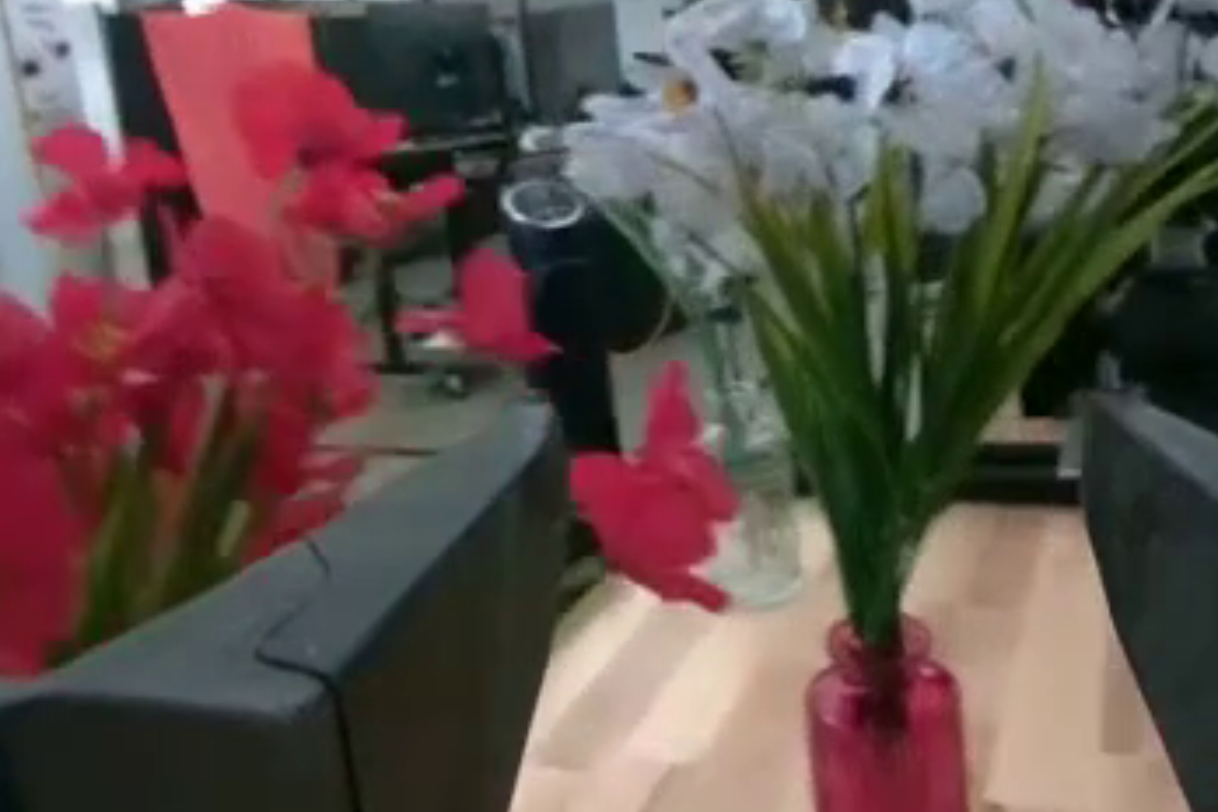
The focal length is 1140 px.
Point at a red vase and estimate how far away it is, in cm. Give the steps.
Pixel: (883, 691)
Edges: (809, 750), (963, 739)
Apparent span = √((963 - 809)² + (750 - 739)²) = 154 px
Actual span ≈ 5.0 cm
Distance = focal length · actual span / apparent span = 1140 · 5.0 / 154 = 37.0 cm
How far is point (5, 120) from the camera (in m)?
4.931
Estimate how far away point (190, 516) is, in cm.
19.2
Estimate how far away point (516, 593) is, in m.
0.087
